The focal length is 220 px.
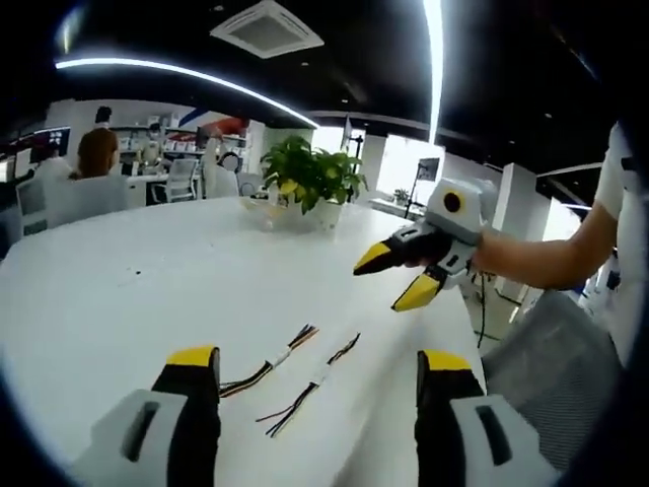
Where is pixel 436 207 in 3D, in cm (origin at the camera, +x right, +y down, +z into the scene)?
(14.0, -5.4, 23.0)

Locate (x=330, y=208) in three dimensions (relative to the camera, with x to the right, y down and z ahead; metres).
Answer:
(0.029, -0.147, 0.713)

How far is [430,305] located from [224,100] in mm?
6473

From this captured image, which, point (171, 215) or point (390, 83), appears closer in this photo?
point (171, 215)

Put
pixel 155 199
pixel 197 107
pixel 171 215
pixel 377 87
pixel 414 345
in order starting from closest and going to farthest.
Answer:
1. pixel 414 345
2. pixel 171 215
3. pixel 155 199
4. pixel 377 87
5. pixel 197 107

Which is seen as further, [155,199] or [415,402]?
[155,199]

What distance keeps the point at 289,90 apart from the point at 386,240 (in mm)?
5317

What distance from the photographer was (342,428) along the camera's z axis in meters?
0.149

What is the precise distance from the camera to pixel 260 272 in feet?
1.345

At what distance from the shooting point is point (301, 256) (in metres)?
0.528

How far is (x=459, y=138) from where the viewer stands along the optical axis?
3.734 metres

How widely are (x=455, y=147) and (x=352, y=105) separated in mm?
2869

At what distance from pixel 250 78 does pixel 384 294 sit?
5.049 metres

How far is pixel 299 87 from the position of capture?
370.3 cm

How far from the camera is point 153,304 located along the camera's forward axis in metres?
0.236

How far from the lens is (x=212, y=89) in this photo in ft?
11.642

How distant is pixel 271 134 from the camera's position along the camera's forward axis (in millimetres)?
6215
